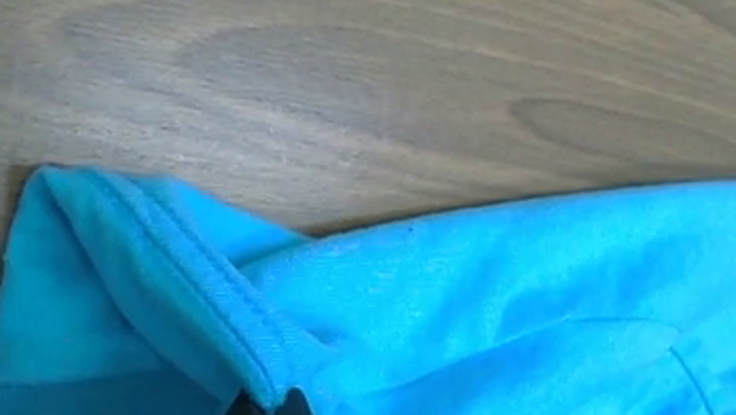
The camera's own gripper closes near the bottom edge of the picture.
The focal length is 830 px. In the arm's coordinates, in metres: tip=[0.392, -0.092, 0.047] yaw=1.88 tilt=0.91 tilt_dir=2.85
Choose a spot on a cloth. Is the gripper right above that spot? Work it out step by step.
Cloth: pixel (720, 375)
Spot straight below the gripper: (192, 373)
Offset right in the picture ~ 0.210 m
Offset up in the picture ~ -0.032 m
Picture right, in the arm's axes = (cos(yaw), sin(yaw)) = (cos(1.88), sin(1.88)) = (-0.304, 0.953)
Picture up, in the arm's axes = (-sin(yaw), cos(yaw)) = (-0.953, -0.304)
Move = offset right * picture right + offset up * picture up = 0.210 * (-0.304, 0.953) + (-0.032) * (-0.953, -0.304) = (-0.033, 0.210) m
Target = tip + move = (0.392, -0.092) + (-0.033, 0.210) = (0.359, 0.118) m
Distance to move = sqrt((-0.033)**2 + 0.210**2) = 0.213 m
Lined up (within 0.02 m)? 0.213 >= 0.02, so no
